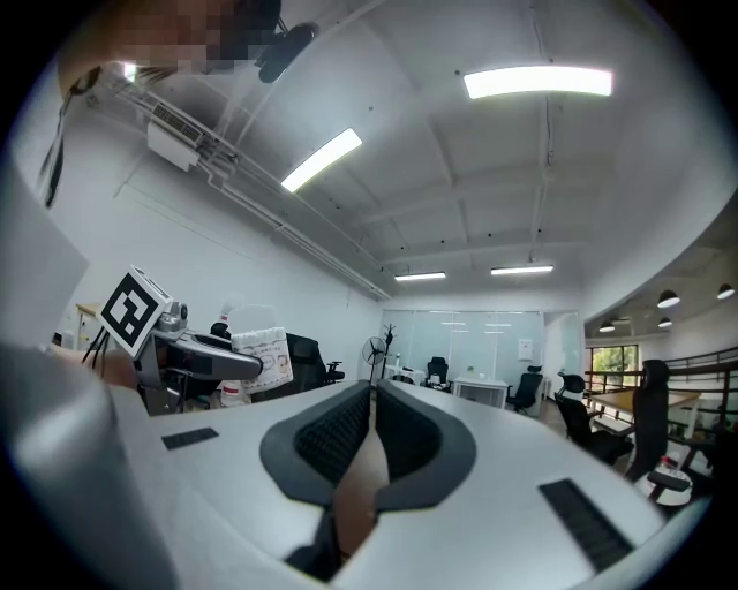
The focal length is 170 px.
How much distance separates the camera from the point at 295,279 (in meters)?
3.303

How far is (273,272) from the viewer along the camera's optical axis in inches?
114.89

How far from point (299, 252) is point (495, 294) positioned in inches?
182.61

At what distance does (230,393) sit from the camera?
5.244ft

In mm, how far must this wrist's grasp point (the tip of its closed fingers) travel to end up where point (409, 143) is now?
2853

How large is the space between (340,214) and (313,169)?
2.079 metres

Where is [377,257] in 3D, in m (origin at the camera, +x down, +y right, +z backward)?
(-1.093, 0.114, -4.854)

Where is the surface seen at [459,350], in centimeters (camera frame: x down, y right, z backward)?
(132.7, 207.1, -384.9)

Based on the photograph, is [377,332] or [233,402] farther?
[377,332]

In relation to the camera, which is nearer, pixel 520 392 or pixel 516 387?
pixel 520 392

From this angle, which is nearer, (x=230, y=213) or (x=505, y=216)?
(x=230, y=213)

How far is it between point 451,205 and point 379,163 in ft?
4.827

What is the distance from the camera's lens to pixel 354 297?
4.708m

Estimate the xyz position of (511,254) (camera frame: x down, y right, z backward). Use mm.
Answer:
(-974, 3191, -3356)

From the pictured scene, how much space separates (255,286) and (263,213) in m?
1.210

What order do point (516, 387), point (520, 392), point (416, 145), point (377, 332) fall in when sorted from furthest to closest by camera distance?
point (377, 332), point (516, 387), point (520, 392), point (416, 145)

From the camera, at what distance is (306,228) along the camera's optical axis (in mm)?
3234

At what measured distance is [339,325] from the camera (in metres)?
4.204

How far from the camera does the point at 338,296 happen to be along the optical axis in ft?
13.844

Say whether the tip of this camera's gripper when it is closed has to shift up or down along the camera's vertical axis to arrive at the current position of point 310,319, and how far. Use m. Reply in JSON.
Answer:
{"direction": "down", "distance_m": 0.450}

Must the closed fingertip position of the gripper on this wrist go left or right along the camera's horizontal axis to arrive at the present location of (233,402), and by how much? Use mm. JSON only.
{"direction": "left", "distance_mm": 1703}

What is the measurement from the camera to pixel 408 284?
5.275m

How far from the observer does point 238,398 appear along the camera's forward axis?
5.382ft

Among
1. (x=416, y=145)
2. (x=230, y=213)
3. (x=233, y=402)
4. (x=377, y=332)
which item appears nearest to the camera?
(x=233, y=402)

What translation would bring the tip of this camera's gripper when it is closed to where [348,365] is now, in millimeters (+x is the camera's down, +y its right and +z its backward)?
(1781, -643, -4242)

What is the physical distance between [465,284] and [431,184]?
2778 millimetres

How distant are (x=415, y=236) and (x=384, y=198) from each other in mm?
1258
